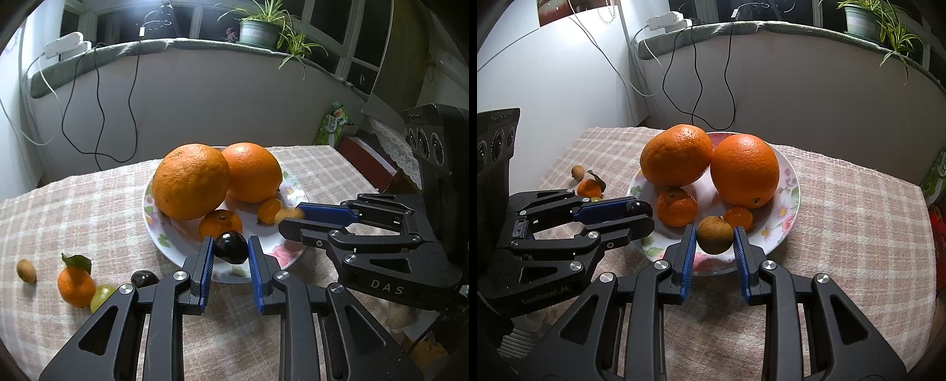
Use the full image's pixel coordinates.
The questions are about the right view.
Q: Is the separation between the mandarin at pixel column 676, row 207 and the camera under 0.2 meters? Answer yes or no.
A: Yes
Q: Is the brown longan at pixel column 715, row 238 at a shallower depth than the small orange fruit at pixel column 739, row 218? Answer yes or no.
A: Yes
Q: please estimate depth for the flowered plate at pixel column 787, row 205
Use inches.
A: 5.9 inches.
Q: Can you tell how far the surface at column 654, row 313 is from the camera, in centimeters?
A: About 5.0 centimeters.
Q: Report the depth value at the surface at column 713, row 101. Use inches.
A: It's 20.8 inches away.
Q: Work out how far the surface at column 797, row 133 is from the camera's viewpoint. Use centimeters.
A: 49.9 centimeters.
